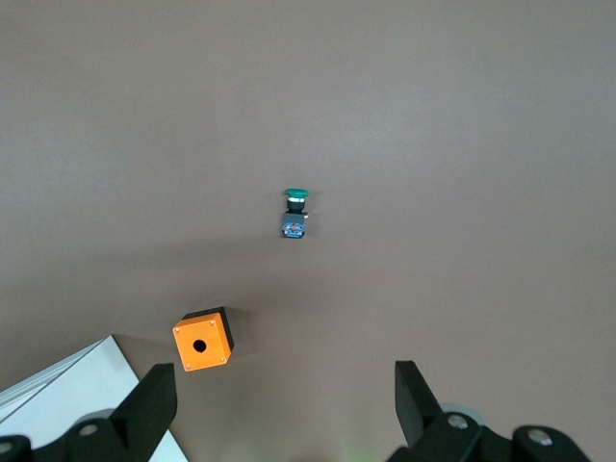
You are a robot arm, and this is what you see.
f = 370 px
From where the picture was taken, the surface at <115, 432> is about 10.5 cm away.
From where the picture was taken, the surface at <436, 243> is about 63.7 cm away.
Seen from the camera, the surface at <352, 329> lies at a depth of 66.2 cm.
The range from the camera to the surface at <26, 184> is 63.0 cm.
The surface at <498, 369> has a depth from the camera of 67.0 cm.
